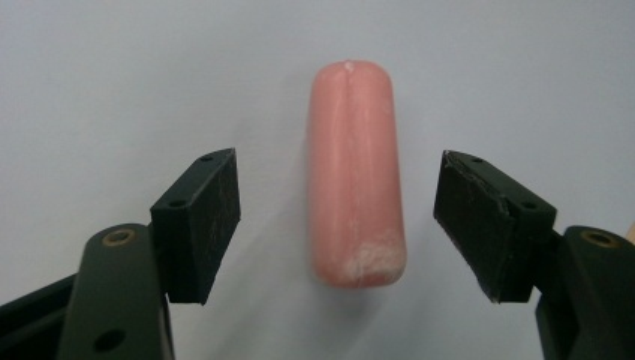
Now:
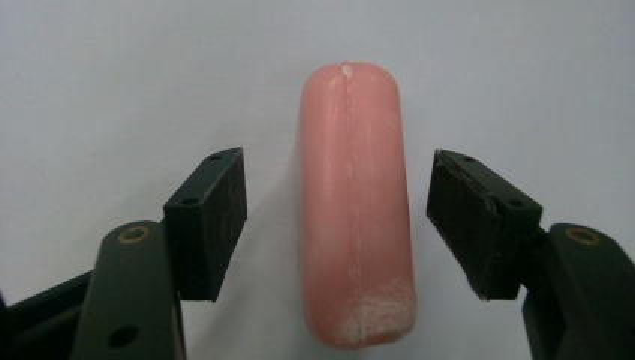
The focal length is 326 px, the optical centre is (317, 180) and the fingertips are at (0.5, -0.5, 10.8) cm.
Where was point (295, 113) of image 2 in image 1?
[305, 110]
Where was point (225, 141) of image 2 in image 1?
[240, 137]
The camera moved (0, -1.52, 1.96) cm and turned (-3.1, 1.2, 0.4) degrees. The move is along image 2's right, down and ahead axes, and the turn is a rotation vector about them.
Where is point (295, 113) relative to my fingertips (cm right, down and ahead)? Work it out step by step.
In image 1: (305, 110)
Lens distortion: small
Without the rotation = (305, 110) rotated by (3.1, -1.2, -0.4) degrees = (297, 91)
Shift in y = 91 - 113 = -22 px
Pixels from centre = 91 - 180 = -89 px
Depth = (focal length * move down - pixels from centre * move ahead) / shift = (326 * (-1.52) - (-89) * 1.96) / (-22) = (-495.52 - (-174.44)) / (-22) = -321.08 / (-22) = 14.6 cm
Right of the camera = (x - centre x) * depth / focal length = (295 - 317) * 14.6 / 326 = -1.0 cm
Down from the camera = (y - centre y) * depth / focal length = (113 - 180) * 14.6 / 326 = -3.0 cm
From the fingertips = (right, down, depth) - fingertips = (-1.0, -3.0, 14.6) - (0.5, -0.5, 10.8) = (-1.5, -2.5, 3.8) cm
Between the fingers? no
